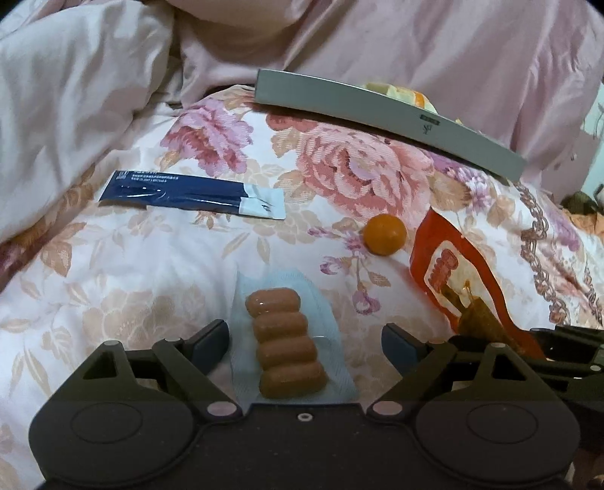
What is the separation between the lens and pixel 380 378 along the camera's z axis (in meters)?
0.156

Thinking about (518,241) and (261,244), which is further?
(518,241)

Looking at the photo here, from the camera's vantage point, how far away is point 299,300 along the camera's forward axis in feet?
0.514

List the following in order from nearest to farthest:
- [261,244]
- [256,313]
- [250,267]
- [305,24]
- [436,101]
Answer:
1. [256,313]
2. [250,267]
3. [261,244]
4. [305,24]
5. [436,101]

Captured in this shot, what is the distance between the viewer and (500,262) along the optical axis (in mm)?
271

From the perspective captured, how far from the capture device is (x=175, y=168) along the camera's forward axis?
9.33 inches

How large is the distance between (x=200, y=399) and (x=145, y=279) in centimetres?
12.6

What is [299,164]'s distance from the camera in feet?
0.907

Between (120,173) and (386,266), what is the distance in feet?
0.833

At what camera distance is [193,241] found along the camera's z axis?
199mm

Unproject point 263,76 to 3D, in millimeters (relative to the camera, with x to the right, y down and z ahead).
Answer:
(-40, -180, 232)

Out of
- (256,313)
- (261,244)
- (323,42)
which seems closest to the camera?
(256,313)

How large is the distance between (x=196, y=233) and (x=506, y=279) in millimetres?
312

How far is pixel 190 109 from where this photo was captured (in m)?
0.261

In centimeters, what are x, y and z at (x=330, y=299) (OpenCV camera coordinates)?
(1.8, 2.7, 19.2)

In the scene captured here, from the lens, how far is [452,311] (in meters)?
0.184

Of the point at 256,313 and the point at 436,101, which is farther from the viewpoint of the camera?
the point at 436,101

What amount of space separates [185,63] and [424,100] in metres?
0.320

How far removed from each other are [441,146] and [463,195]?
6.1 centimetres

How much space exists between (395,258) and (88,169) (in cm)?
28.8

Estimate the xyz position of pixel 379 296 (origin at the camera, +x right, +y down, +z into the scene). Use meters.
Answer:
(0.056, 0.027, 0.206)

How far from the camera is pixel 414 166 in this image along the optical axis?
27.2cm

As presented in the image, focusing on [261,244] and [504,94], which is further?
[504,94]
